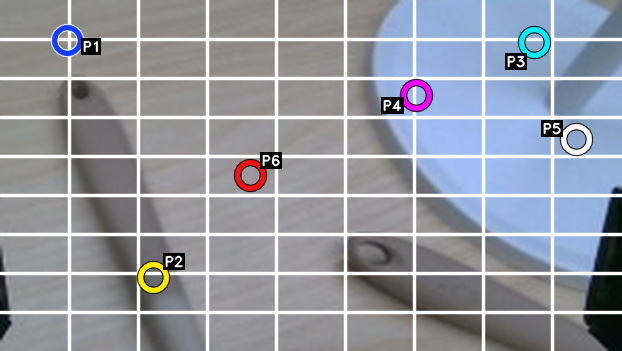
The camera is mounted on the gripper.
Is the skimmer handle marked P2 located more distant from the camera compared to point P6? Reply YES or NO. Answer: NO.
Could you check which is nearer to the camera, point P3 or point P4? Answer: Point P4.
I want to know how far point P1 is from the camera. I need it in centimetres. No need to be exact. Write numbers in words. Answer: Twenty-nine centimetres.
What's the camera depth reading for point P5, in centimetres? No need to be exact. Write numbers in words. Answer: Thirty-two centimetres.
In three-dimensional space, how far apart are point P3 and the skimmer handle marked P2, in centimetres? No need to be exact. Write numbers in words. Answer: Twenty-six centimetres.
